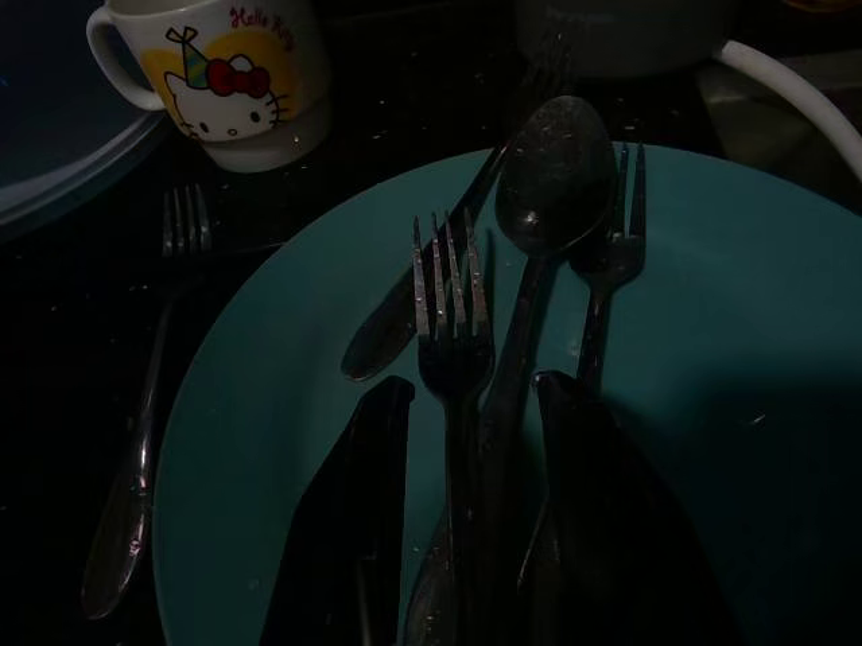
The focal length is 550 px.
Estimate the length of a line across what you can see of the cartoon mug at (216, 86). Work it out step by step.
Physical span ≈ 10.8 cm
Endpoints: (115, 86), (327, 86)
Apparent span = 327 - 115 = 212 px
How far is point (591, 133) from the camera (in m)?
0.197
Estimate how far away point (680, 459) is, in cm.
14.3
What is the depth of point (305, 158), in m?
0.275
